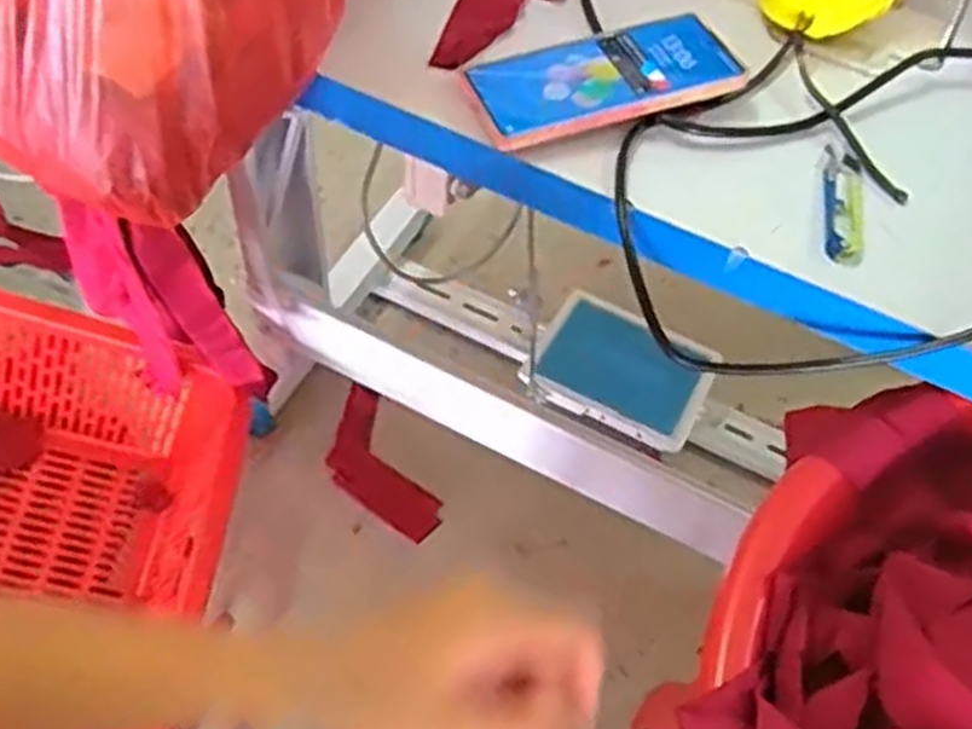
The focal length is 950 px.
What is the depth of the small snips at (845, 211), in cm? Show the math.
Endpoints: (837, 146), (839, 264)
Real size ≈ 7.0 cm
Apparent size = √((839 − 837)² + (264 − 146)²) = 118 px
Depth = focal length × real size / apparent size = 950 × 7.0 / 118 = 56.4 cm
